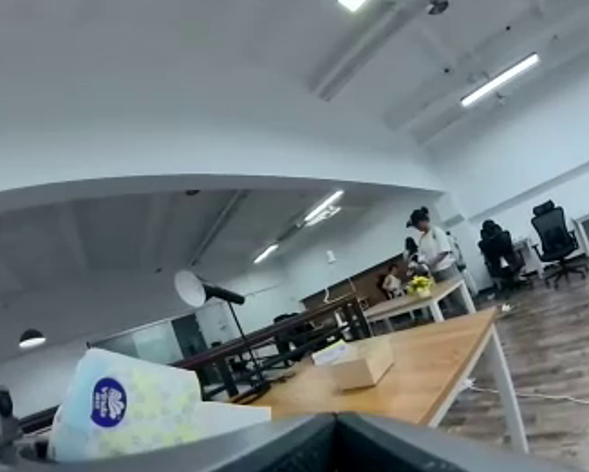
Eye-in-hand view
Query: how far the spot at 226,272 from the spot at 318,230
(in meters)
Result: 2.659 m
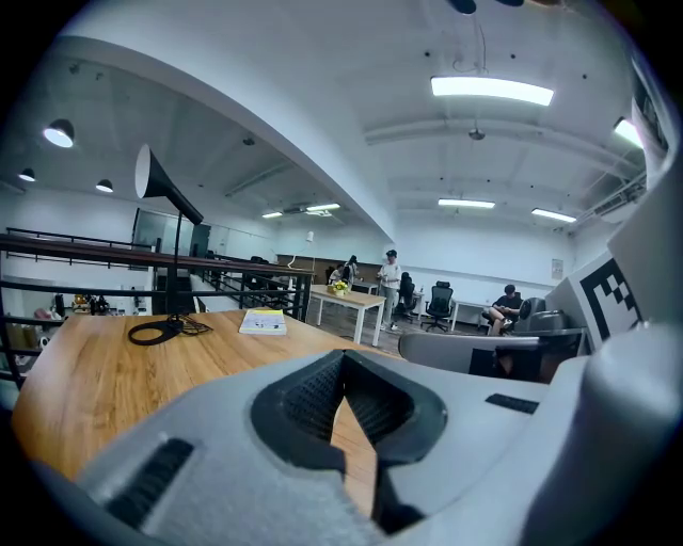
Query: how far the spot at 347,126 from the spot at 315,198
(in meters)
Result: 3.341 m
